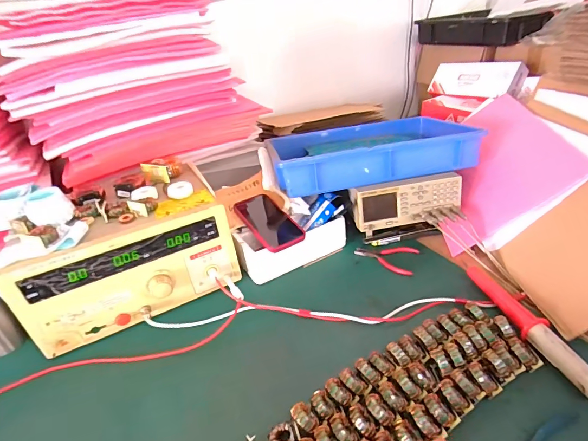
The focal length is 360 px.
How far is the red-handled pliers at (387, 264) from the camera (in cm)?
71.6
